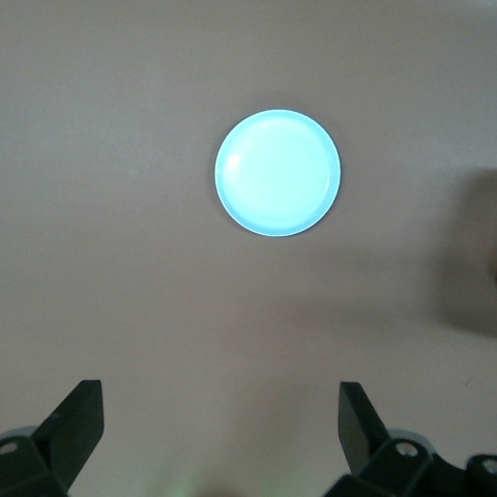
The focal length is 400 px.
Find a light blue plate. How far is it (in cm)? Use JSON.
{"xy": [278, 168], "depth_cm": 60.6}
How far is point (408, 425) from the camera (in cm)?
66.7
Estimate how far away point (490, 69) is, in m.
0.58
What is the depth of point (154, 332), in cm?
65.9
